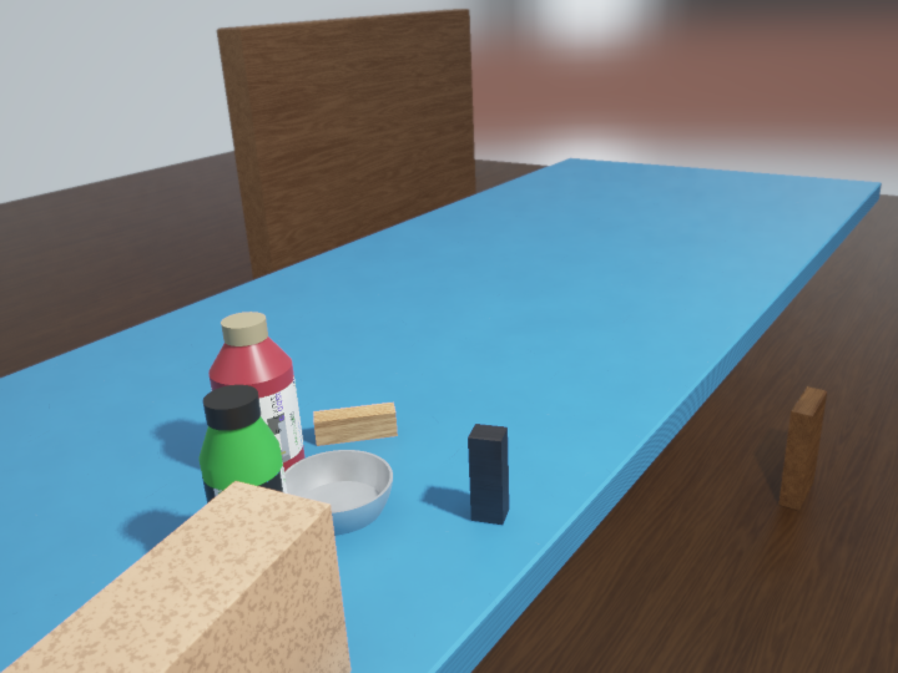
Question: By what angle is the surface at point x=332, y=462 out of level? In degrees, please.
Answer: 74

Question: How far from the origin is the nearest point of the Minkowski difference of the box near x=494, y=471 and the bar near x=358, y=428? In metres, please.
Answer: 0.113

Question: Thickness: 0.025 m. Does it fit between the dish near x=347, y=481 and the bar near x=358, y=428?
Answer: Yes.

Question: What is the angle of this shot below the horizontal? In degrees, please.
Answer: 23

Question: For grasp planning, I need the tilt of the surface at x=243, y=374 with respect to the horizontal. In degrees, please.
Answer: 56

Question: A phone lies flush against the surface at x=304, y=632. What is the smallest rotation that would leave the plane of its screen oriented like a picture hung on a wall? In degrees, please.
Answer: 0

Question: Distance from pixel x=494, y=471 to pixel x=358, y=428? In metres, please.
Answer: 0.153

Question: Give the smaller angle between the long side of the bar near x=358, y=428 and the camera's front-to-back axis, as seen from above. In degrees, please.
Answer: 82

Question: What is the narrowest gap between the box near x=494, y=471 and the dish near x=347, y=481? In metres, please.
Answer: 0.053

